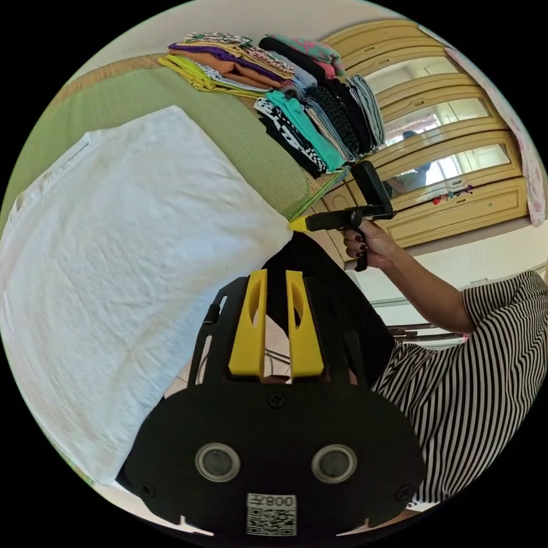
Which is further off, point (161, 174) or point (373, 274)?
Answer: Point (373, 274) is more distant.
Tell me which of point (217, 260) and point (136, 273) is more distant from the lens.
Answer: It would be point (217, 260).
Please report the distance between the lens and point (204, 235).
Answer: That's 22.8 cm.
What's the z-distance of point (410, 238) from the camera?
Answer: Close to 131.3 cm.
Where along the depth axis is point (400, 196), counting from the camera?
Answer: Depth: 107.0 cm.
